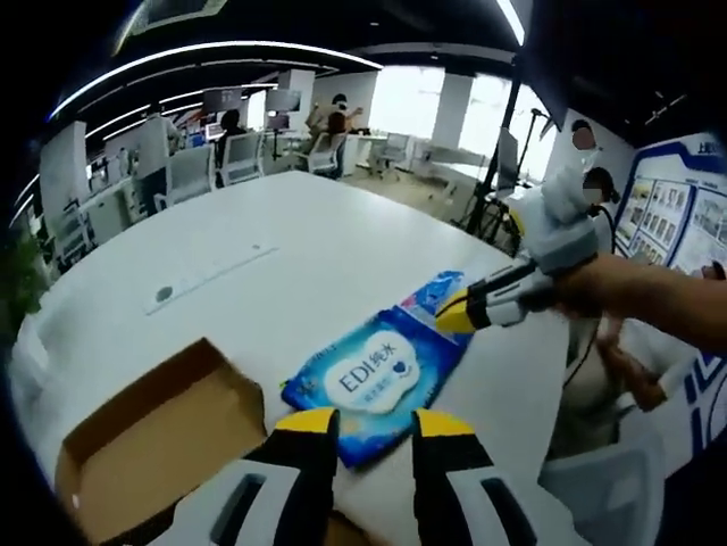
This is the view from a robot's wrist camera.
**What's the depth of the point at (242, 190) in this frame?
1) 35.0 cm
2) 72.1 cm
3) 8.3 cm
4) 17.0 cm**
2)

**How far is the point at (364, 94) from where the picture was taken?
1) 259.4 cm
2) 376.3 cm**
2)

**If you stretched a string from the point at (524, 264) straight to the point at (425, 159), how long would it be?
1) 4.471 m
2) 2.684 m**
1)

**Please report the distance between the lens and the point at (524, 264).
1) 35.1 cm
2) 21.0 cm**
2)

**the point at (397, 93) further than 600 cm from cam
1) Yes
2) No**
2)

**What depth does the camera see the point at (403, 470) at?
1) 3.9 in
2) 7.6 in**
2)

